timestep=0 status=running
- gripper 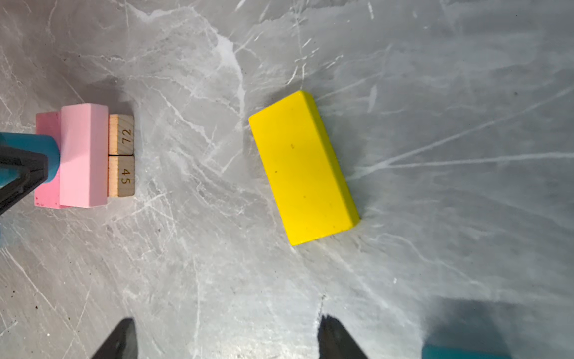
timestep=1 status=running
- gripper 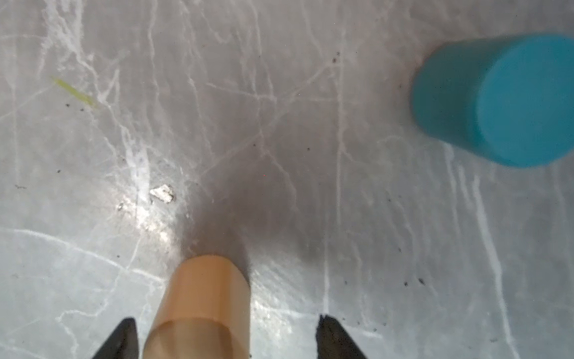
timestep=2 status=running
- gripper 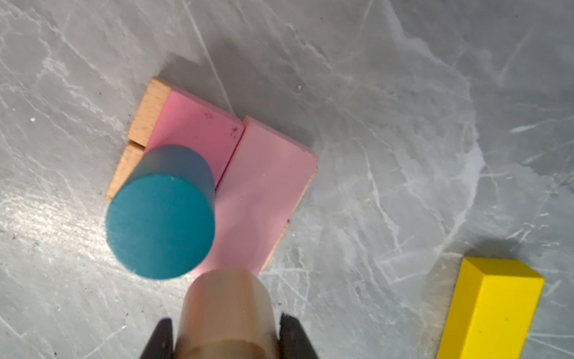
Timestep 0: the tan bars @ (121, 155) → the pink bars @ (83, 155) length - 0.023 m
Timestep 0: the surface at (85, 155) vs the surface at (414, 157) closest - the surface at (414, 157)
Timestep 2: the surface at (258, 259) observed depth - 0.133 m
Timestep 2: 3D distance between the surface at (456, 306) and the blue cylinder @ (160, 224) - 0.163 m
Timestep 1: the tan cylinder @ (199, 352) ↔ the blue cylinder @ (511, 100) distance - 0.096 m
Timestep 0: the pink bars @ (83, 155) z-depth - 0.185 m
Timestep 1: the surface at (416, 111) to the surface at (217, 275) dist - 0.078 m
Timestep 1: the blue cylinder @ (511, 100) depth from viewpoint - 0.083 m
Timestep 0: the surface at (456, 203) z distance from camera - 0.148 m
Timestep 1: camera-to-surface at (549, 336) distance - 0.138 m
